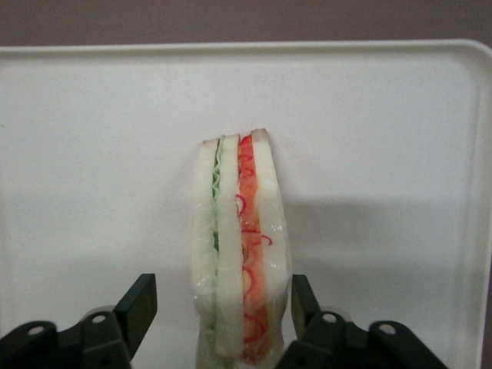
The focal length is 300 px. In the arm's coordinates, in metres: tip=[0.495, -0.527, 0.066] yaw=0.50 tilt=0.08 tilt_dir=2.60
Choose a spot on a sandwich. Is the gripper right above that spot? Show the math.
Sandwich: at (240, 247)
Going straight down, the gripper lands at: (225, 283)
Offset right in the image ≈ 0.009 m
Offset up in the image ≈ 0.023 m
Image right, in the arm's axes = (cos(yaw), sin(yaw)) = (cos(0.50), sin(0.50)) = (0.878, 0.479)
Image up, in the arm's axes = (-sin(yaw), cos(yaw)) = (-0.479, 0.878)
Move = offset right × image right + offset up × image up = 0.009 × (0.878, 0.479) + 0.023 × (-0.479, 0.878) = (-0.003, 0.025) m
Goal = tip + move = (0.495, -0.527) + (-0.003, 0.025) = (0.492, -0.502) m
Length of the move = √((-0.003)² + 0.025²) = 0.025 m
Lined up (within 0.02 m)? 0.025 ≥ 0.02, so no
